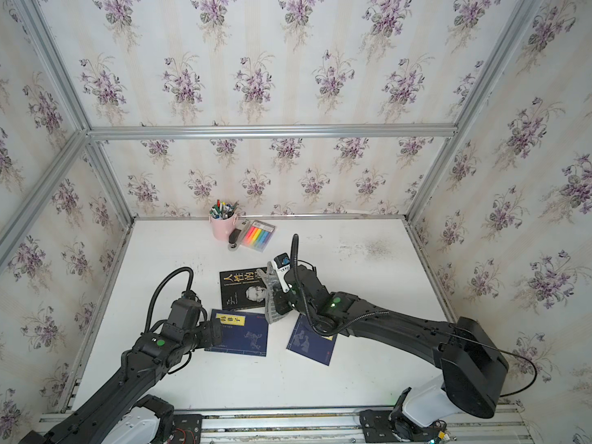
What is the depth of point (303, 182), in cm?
117.8
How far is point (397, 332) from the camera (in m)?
0.511
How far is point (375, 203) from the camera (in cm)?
125.2
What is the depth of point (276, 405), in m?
0.790
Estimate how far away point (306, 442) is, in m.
0.738
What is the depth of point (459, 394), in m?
0.457
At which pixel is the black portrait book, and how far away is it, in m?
(240, 288), 1.008 m
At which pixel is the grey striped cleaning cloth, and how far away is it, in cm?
(268, 277), 83.6 cm
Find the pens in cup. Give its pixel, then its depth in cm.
(223, 210), 112.4 cm
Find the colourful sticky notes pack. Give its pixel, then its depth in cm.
(257, 237), 115.8 cm
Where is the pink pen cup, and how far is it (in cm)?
(220, 228), 112.6 cm
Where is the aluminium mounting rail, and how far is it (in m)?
(264, 430), 0.763 m
